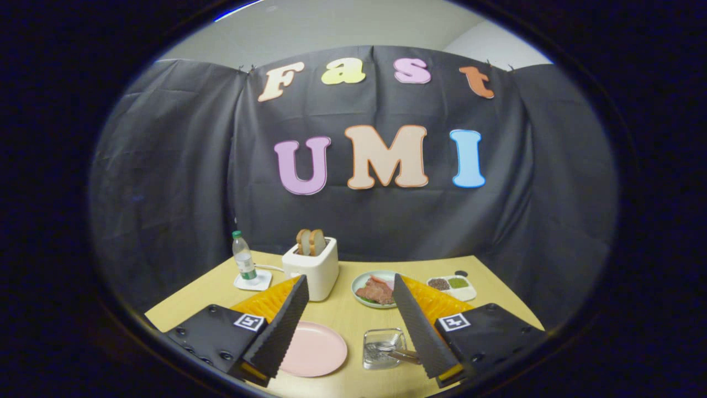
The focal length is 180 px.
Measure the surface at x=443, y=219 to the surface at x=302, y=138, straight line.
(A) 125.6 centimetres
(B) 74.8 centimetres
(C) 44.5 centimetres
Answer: (B) 74.8 centimetres
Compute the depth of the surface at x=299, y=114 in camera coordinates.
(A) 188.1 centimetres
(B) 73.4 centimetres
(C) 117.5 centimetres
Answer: (B) 73.4 centimetres
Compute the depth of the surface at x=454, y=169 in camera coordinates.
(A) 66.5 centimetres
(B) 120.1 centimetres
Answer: (A) 66.5 centimetres
